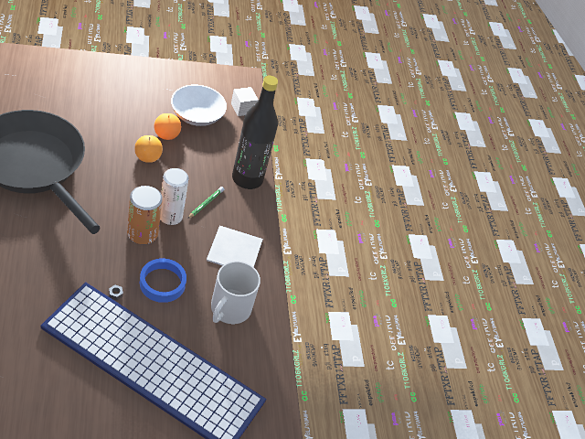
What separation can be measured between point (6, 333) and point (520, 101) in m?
2.870

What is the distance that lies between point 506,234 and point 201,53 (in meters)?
1.515

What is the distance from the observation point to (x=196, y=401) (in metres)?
1.484

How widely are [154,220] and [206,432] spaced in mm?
455

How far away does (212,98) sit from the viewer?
6.617ft

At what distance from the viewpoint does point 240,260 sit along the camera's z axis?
1729 mm

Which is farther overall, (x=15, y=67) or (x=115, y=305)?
(x=15, y=67)

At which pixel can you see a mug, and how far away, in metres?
(236, 283), 1.660 metres

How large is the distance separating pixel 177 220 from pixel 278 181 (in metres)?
1.376

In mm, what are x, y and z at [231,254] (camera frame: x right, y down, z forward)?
(-132, 76, 1733)

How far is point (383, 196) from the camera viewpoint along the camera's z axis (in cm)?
317.0

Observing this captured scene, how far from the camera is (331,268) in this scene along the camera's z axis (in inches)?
113.40

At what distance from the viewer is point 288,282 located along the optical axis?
280.1 cm

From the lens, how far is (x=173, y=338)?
5.123 ft

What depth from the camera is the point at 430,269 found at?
2.975 meters

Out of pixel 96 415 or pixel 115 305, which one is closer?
pixel 96 415

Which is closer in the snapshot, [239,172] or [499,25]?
[239,172]

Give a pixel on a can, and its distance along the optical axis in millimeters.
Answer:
(174, 196), 1681 millimeters

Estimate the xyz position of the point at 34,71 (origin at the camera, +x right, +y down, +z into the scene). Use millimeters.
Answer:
(-640, -366, 1980)
